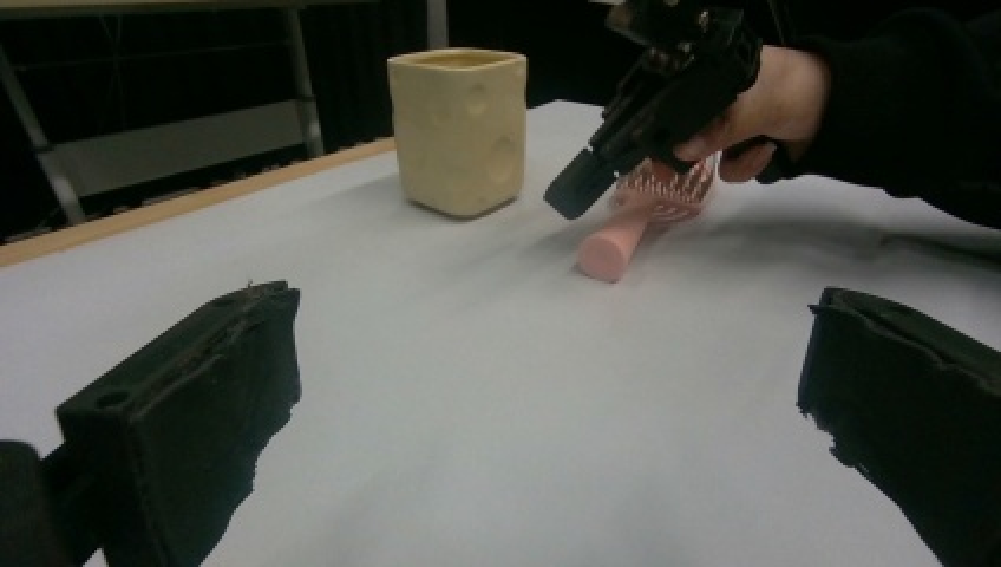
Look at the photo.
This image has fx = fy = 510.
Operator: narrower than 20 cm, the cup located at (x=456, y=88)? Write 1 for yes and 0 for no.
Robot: 1
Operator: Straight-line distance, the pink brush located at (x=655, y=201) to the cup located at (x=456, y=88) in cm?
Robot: 16.0 cm
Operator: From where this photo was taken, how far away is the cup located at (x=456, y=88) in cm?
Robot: 33.7 cm
